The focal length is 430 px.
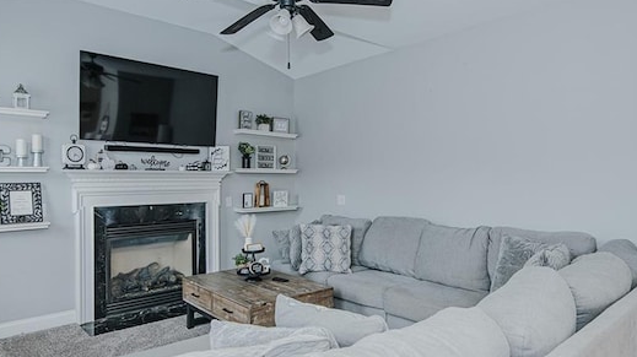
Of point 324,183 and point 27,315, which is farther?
point 324,183

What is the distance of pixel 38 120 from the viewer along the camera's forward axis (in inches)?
139

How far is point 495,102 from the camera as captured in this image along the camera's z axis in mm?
3658

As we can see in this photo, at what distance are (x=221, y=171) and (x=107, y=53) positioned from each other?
5.17 feet

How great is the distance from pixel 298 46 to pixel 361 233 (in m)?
2.18

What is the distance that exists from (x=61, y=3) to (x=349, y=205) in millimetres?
3365

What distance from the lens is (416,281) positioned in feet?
11.7

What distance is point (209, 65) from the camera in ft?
15.3

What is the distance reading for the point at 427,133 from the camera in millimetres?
4123

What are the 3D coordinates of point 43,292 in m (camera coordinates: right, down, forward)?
(-2.37, 0.98, 3.56)

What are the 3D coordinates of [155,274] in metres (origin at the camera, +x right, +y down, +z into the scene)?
(-1.67, 0.98, 4.29)

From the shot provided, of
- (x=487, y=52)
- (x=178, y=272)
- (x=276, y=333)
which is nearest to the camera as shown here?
(x=276, y=333)

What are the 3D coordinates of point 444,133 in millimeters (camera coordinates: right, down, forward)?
(1146, -413, 3994)

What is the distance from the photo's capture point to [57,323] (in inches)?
142

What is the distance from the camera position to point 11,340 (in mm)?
3263

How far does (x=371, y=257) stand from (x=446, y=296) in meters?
1.00

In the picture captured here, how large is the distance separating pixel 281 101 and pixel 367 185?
1610mm

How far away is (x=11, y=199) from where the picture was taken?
3377mm

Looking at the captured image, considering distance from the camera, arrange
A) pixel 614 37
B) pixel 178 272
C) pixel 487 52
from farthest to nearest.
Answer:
pixel 178 272 → pixel 487 52 → pixel 614 37

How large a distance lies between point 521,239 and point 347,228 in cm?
153

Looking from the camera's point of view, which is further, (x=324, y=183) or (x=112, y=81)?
(x=324, y=183)

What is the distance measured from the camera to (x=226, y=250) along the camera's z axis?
188 inches

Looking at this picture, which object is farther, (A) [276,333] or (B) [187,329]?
(B) [187,329]
